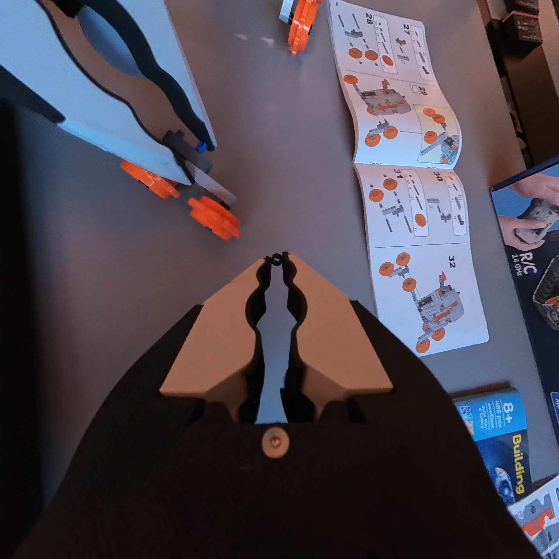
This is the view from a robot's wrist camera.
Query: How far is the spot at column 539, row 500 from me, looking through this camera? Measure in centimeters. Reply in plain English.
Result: The estimated depth of the spot at column 539, row 500 from the camera is 22.1 cm.
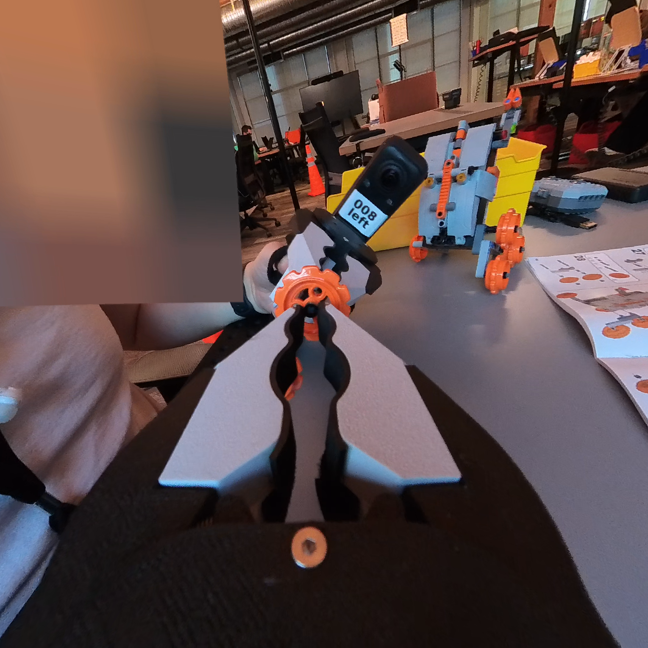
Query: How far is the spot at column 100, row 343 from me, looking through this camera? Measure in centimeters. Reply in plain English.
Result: The estimated depth of the spot at column 100, row 343 from the camera is 24.7 cm.
